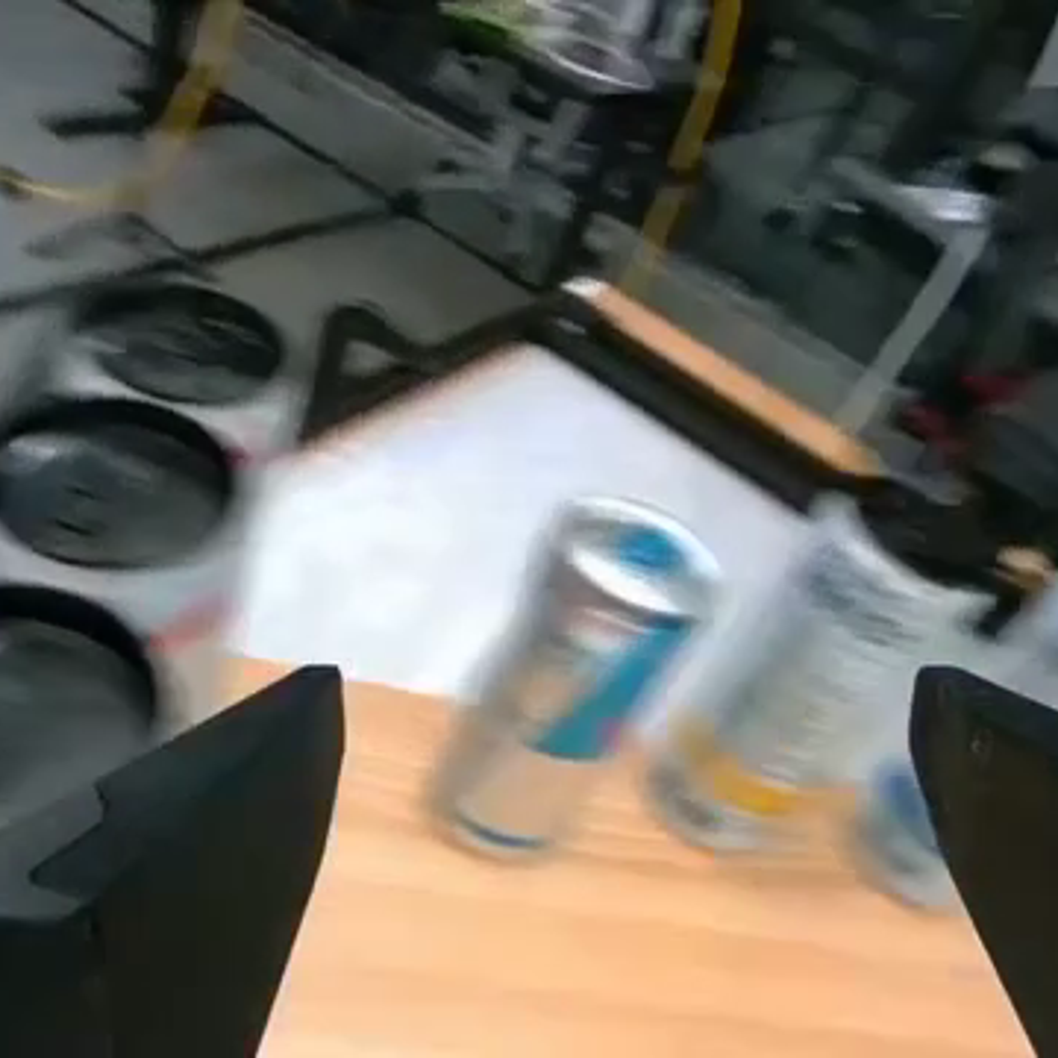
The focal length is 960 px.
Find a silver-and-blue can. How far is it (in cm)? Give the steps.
Pixel: (627, 577)
Edge pixels: (505, 641), (629, 720)
Size in the image = √((629 - 505)² + (720 - 641)²) = 147 px
Actual size ≈ 4.5 cm
Distance = focal length · actual size / size in the image = 960 · 4.5 / 147 = 29.4 cm
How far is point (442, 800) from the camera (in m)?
0.345
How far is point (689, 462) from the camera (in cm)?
70.6
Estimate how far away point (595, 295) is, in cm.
88.2
